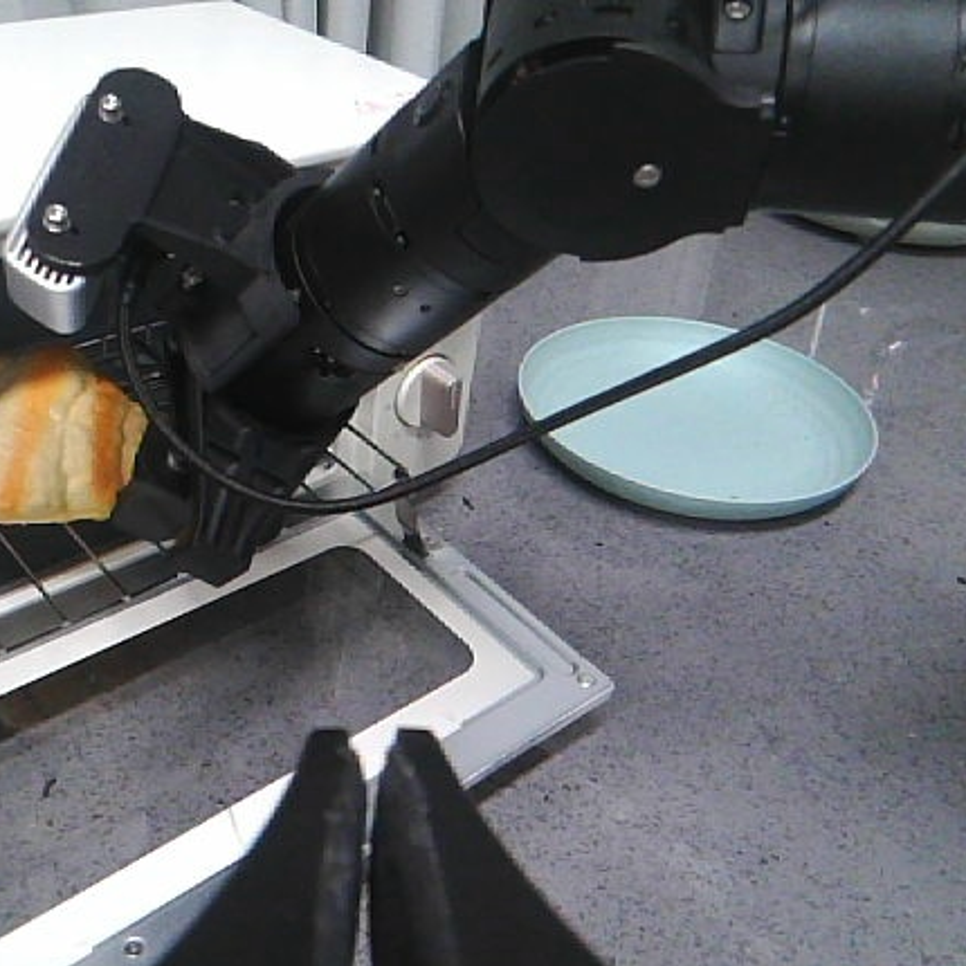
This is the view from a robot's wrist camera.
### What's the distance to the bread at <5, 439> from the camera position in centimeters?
39.2 centimetres

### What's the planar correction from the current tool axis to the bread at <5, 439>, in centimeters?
left 12.6 centimetres and down 4.7 centimetres

